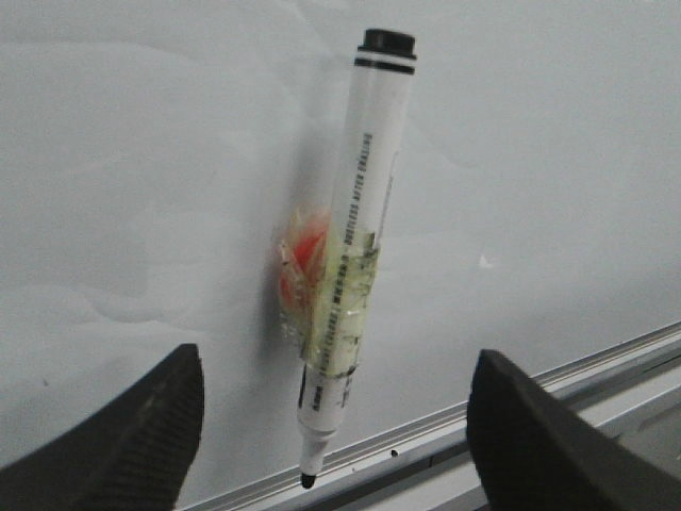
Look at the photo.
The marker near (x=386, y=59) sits 7.8 centimeters from the gripper's fingertips.
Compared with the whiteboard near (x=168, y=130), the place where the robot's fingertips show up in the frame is lower.
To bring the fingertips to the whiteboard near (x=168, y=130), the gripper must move 4.3 centimeters to the left, 5.0 centimeters up and 3.7 centimeters forward.
